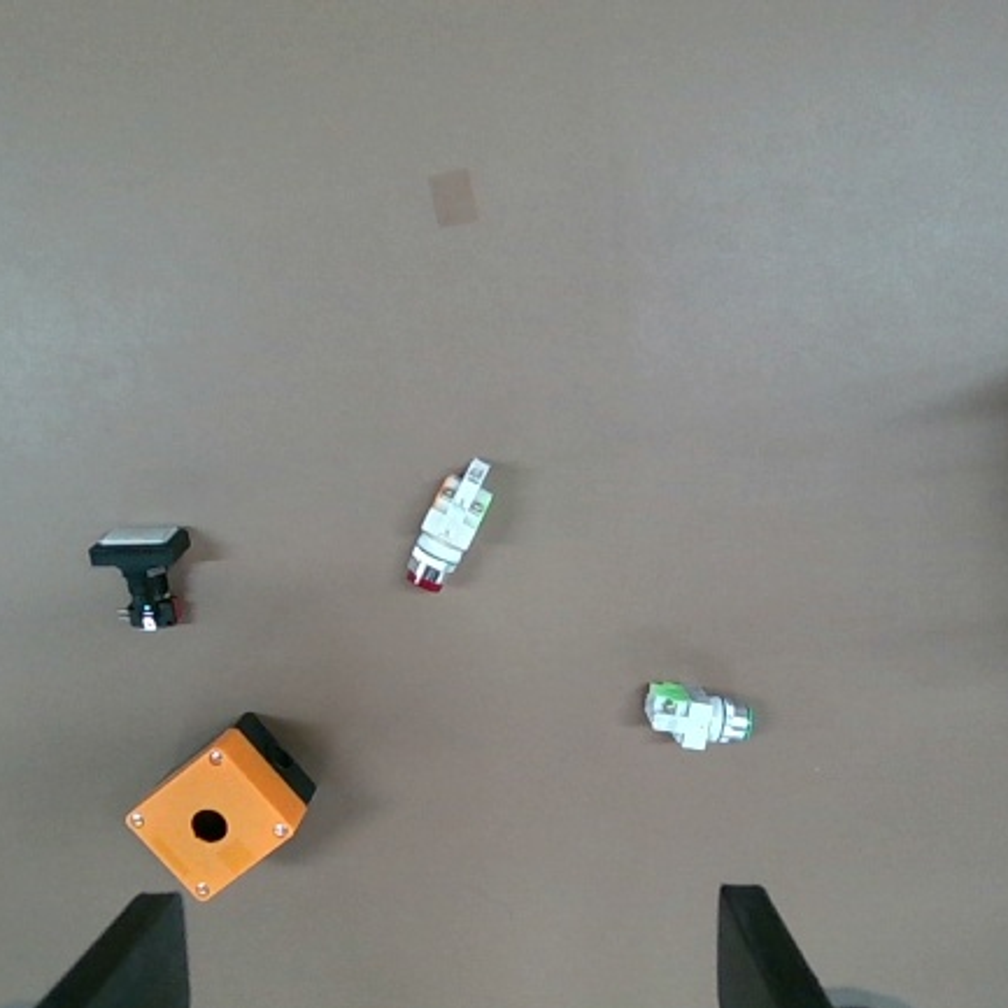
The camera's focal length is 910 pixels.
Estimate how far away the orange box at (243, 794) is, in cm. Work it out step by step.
Real span ≈ 9.6 cm
Endpoints: (166, 863), (290, 754)
Span in pixels = √((290 - 166)² + (863 - 754)²) = 165 px
Depth = focal length × real span / span in pixels = 910 × 9.6 / 165 = 52.9 cm
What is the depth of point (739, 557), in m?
0.566
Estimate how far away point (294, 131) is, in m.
0.518
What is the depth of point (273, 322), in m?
0.539
